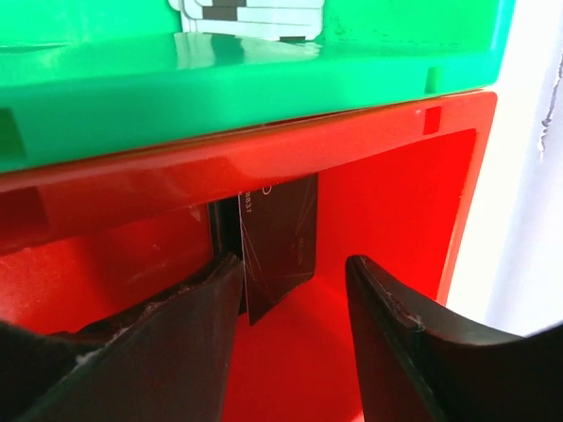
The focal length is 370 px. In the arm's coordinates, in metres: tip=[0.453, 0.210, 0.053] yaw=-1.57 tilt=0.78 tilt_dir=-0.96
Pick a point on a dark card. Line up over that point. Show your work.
Dark card: pixel (278, 214)
Spot straight below the gripper: (267, 239)
Error right in the picture ≈ 0.006 m
Error up in the picture ≈ 0.010 m
Picture right, in the arm's axes = (cos(yaw), sin(yaw)) = (cos(-1.57), sin(-1.57)) = (0.001, -1.000)
Picture up, in the arm's axes = (-sin(yaw), cos(yaw)) = (1.000, 0.001)
Move = error right * picture right + error up * picture up = 0.006 * (0.001, -1.000) + 0.010 * (1.000, 0.001) = (0.010, -0.006) m
New position = tip + move = (0.453, 0.210) + (0.010, -0.006) = (0.463, 0.204) m
Distance to move = sqrt(0.010^2 + (-0.006)^2) = 0.012 m
Lined up before moving (within 0.02 m)? 0.012 < 0.02, so yes
